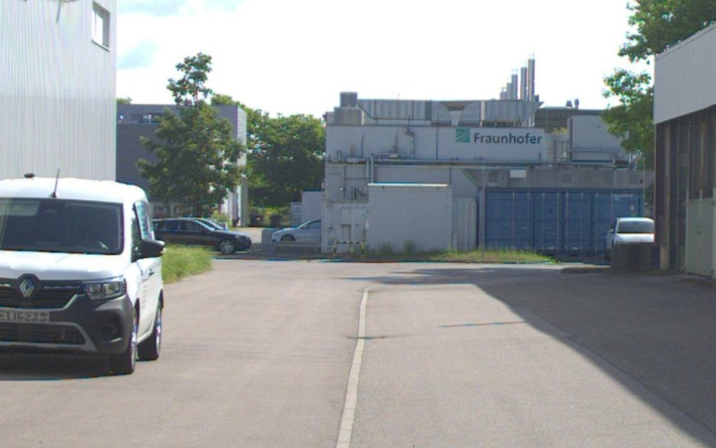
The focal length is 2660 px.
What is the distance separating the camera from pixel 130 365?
26.0 meters

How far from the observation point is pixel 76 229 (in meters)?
26.3

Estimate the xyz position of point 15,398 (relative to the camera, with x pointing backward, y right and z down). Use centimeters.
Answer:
(-2126, -273, 138)

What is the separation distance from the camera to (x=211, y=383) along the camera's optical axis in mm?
23834

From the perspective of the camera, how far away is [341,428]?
19.4 m

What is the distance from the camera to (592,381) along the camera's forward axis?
24.2 metres

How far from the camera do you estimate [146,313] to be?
2411 centimetres

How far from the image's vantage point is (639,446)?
17.6 m

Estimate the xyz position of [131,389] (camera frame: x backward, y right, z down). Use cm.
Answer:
(-2256, -192, 139)

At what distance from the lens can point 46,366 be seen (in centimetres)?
2541

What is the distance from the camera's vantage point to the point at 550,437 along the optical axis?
1848 cm
